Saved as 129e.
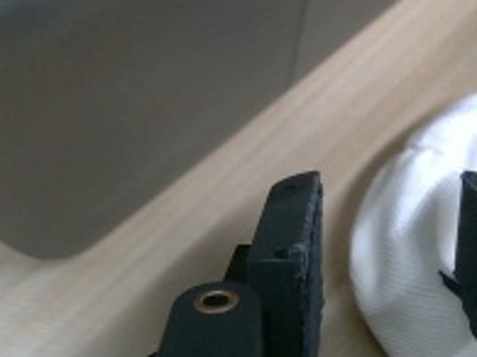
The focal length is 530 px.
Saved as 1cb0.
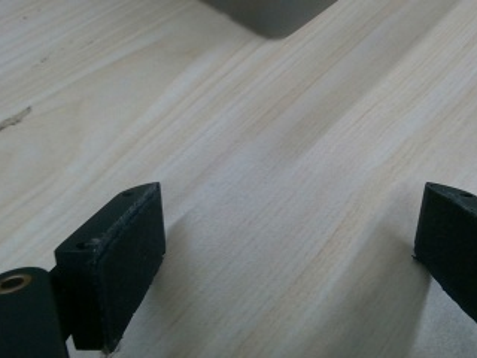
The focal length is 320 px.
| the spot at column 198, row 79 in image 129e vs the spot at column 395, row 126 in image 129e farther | The spot at column 395, row 126 in image 129e. |
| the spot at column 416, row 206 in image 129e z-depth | 3.9 inches. |
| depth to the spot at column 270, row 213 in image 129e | 3.3 inches. |
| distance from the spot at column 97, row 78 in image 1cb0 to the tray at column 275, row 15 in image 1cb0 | 3.2 inches. |
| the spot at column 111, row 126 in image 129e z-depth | 3.6 inches. |
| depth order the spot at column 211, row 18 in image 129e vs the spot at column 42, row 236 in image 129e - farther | The spot at column 42, row 236 in image 129e. |
